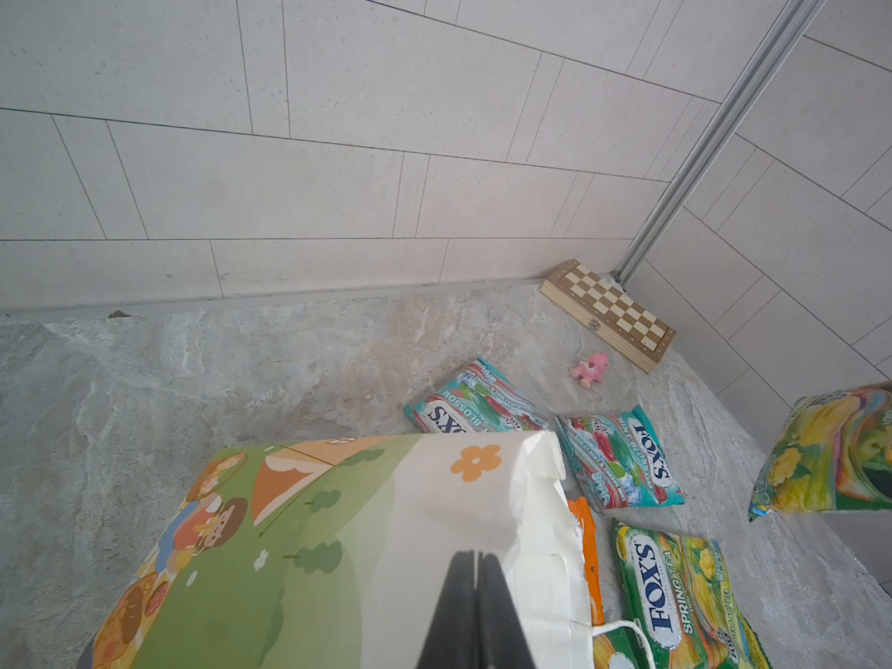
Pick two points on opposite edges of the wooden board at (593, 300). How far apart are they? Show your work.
Physical span ≈ 24.2 cm
Edges: (555, 271), (663, 354)
Span in the image = √((663 − 555)² + (354 − 271)²) = 136 px
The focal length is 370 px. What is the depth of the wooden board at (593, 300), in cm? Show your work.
Depth = focal length × physical span ÷ span in the image = 370 × 24.2 ÷ 136 = 65.8 cm
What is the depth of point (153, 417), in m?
0.384
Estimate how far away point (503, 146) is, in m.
0.539
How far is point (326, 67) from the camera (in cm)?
39.1
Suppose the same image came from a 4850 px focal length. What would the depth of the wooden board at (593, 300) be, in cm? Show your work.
Depth = focal length × physical span ÷ span in the image = 4850 × 24.2 ÷ 136 = 863.0 cm
